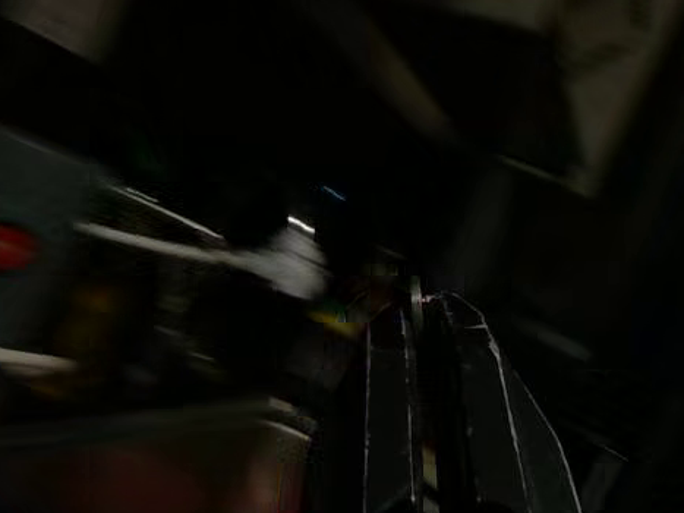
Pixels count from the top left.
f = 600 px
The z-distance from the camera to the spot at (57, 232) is 43.1 centimeters.
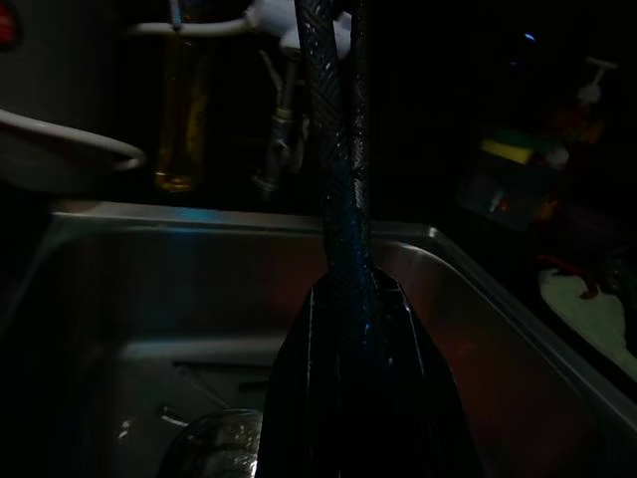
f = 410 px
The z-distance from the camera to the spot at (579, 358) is 41.3 centimeters.
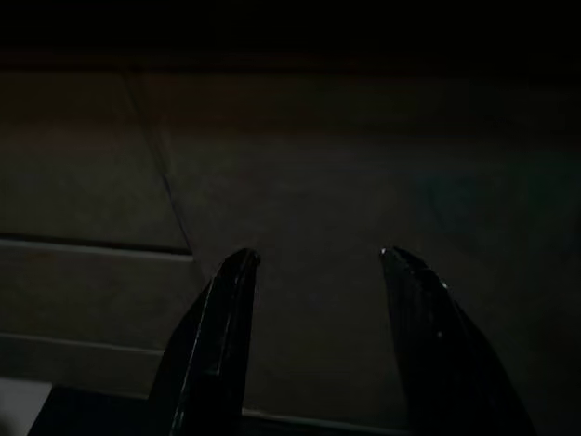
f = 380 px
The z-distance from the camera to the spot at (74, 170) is 27.6 centimeters.
